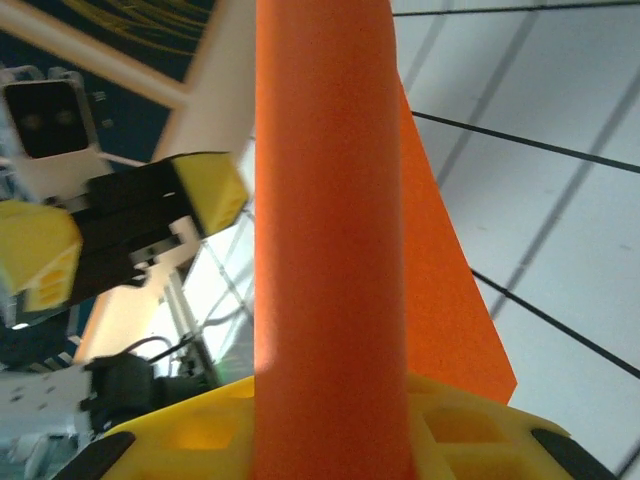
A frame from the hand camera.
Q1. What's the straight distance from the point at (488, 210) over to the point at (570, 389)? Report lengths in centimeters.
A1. about 12.9 cm

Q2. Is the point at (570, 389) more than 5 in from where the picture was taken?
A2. yes

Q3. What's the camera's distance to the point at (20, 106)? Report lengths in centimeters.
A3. about 22.0 cm

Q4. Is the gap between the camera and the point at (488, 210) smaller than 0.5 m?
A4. yes

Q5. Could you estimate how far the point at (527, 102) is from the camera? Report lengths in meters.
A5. about 0.289 m

